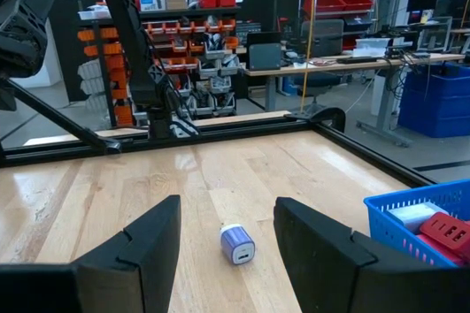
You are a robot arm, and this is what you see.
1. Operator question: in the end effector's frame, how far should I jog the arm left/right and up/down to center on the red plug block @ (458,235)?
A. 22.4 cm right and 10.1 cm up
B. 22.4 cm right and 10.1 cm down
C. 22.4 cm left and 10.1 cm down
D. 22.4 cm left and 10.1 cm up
B
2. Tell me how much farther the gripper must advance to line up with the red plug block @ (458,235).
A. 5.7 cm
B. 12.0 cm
B
